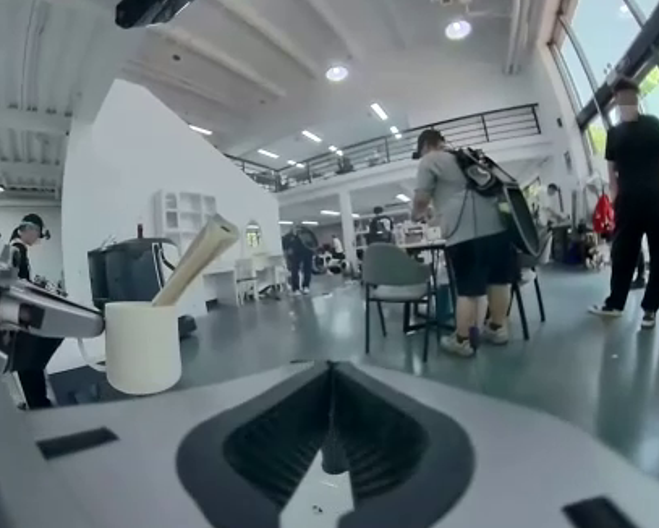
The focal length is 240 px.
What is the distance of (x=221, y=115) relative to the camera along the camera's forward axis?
275.52 inches

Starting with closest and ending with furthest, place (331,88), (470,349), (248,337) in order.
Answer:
1. (470,349)
2. (248,337)
3. (331,88)

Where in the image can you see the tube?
(193,263)

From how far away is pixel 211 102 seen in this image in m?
6.34

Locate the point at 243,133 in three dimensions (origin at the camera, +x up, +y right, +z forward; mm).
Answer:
(4697, -3169, 7900)

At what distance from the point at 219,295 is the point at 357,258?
3.69 metres

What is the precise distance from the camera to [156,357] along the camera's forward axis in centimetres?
21.9

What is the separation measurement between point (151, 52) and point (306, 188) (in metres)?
5.59

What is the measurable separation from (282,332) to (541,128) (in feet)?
22.64

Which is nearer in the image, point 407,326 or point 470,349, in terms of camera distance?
point 470,349

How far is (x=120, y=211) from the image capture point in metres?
2.50

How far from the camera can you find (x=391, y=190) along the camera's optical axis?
6830 mm

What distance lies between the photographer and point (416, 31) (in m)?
4.37

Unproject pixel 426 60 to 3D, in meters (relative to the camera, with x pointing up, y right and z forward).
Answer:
(5.473, 2.622, 5.038)

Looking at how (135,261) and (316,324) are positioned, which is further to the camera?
(316,324)

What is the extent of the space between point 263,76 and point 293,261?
5.80 metres

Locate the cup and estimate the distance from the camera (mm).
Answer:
(143, 347), 211 mm

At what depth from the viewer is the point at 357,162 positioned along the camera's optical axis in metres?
6.91

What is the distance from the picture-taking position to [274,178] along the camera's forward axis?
705.9 centimetres
